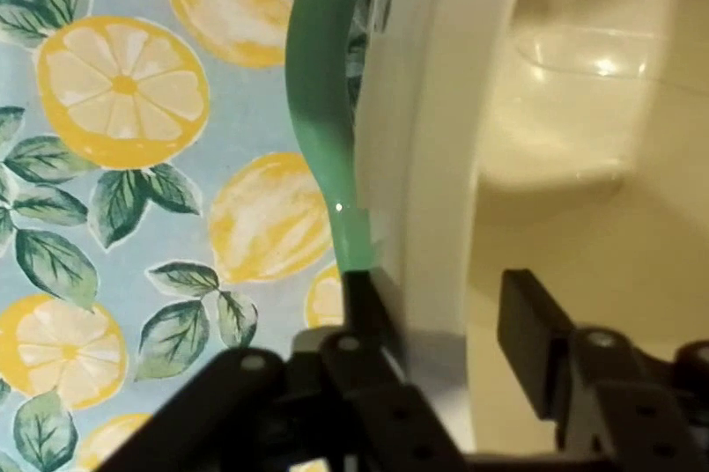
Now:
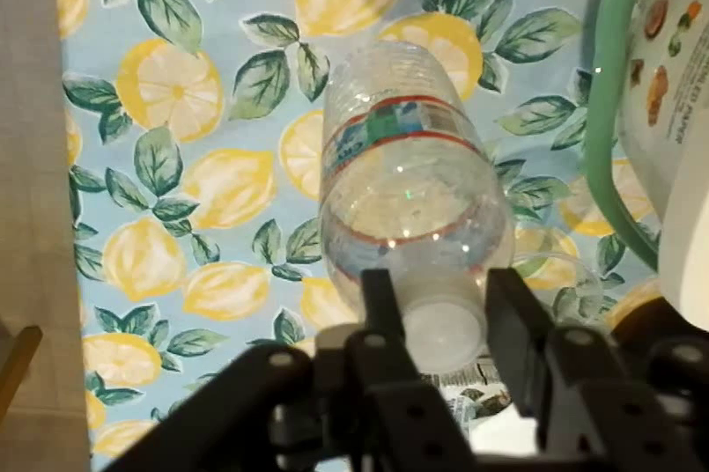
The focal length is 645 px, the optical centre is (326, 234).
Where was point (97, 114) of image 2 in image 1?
out of view
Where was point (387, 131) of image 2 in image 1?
out of view
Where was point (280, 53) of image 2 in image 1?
[196, 303]
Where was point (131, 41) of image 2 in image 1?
[8, 298]
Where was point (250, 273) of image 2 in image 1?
out of view
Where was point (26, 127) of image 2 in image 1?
out of view
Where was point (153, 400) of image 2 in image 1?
out of view
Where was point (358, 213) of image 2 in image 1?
out of view
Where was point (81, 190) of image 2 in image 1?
out of view
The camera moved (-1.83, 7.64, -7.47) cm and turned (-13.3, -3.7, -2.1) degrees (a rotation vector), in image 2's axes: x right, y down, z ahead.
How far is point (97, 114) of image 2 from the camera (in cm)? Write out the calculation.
Match in image 1: out of view, so can't triangulate
Depth ~ 46.7 cm
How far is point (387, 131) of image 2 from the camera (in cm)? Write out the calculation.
Match in image 1: out of view, so can't triangulate
Depth ~ 21.0 cm
